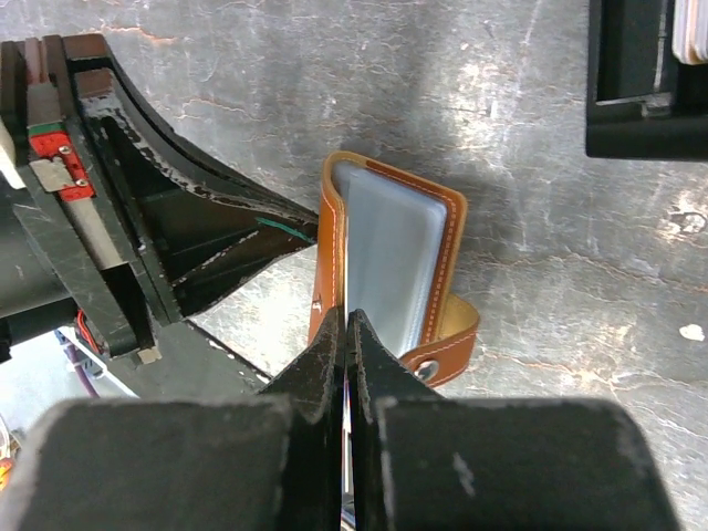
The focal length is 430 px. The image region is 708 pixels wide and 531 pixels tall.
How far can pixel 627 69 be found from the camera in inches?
4.43

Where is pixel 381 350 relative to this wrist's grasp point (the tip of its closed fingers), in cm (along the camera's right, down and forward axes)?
(0.9, 0.2, -4.5)

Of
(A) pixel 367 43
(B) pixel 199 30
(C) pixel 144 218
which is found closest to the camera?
(C) pixel 144 218

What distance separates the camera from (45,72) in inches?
4.92

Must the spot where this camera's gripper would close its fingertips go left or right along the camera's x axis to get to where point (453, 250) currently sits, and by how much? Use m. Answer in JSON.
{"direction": "right", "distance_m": 0.042}

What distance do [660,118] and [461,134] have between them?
8.3cm

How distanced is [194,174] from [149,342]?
0.214 ft

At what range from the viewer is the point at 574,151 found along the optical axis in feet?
0.520

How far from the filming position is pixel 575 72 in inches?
5.92

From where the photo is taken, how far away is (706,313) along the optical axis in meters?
0.153

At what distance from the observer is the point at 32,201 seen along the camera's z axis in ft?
0.369

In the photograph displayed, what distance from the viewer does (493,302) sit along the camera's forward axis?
19.3 centimetres

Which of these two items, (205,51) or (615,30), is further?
(205,51)

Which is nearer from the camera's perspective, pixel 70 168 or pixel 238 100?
pixel 70 168

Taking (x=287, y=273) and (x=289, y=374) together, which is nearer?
(x=289, y=374)

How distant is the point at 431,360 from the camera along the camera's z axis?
0.527 feet

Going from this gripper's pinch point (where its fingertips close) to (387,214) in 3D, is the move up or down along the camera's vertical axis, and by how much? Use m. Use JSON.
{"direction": "up", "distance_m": 0.039}

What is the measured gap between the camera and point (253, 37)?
215 mm

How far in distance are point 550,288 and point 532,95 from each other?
0.076 metres

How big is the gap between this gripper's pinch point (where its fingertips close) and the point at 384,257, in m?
0.040

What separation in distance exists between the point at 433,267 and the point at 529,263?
0.139ft

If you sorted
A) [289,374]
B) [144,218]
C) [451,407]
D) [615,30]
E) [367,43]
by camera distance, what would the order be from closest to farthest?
1. [451,407]
2. [289,374]
3. [615,30]
4. [144,218]
5. [367,43]

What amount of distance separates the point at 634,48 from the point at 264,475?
0.432 feet

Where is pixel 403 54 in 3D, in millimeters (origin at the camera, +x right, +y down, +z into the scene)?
(21, -89, 180)

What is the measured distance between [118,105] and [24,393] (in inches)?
24.10

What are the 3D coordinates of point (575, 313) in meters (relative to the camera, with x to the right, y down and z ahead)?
(0.091, 0.019, 0.176)

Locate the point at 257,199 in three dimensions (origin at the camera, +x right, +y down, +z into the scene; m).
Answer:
(-0.040, -0.028, 0.181)
